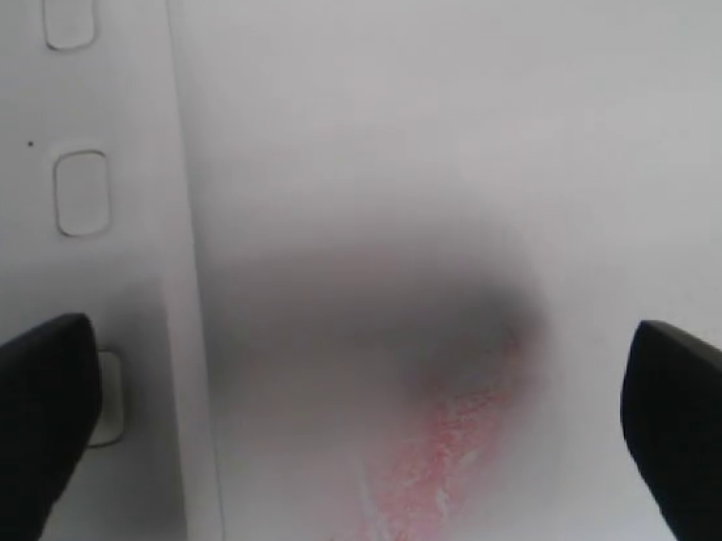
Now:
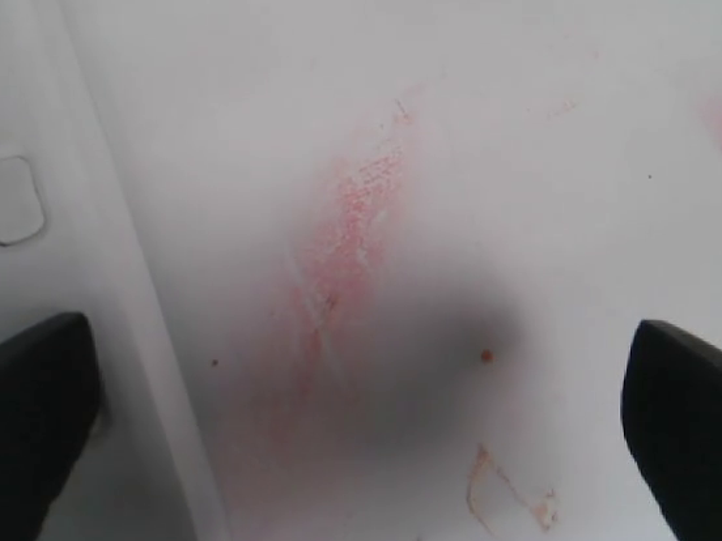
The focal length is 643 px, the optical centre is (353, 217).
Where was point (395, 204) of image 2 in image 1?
[486, 447]
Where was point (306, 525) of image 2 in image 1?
out of view
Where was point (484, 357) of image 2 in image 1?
out of view
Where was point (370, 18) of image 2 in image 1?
[498, 237]
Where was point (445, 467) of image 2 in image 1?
out of view
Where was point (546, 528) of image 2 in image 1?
out of view
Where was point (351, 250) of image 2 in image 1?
[429, 486]
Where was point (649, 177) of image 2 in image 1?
out of view
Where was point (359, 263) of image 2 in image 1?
[434, 503]
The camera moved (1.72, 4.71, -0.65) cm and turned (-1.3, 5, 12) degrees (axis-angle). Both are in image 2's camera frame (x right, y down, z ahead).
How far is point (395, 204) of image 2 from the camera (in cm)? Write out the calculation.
Same point in image 1: (486, 447)
Lens distortion: small
Corrected for the turn = (486, 447) rotated by (1.3, -5, -12) degrees = (470, 401)
Parallax in y = 401 − 204 = 197 px
Pixels from centre = 401 − 217 = 184 px
Depth = (focal length × move down − pixels from centre × move ahead) ÷ parallax = (643 × 4.71 − 184 × (-0.65)) ÷ 197 = (3028.53 − (-119.6)) ÷ 197 = 3148.13 ÷ 197 = 16.0 cm
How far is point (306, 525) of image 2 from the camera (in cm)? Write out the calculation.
Same point in image 1: out of view, so can't triangulate
Depth by eye ≈ 15.0 cm
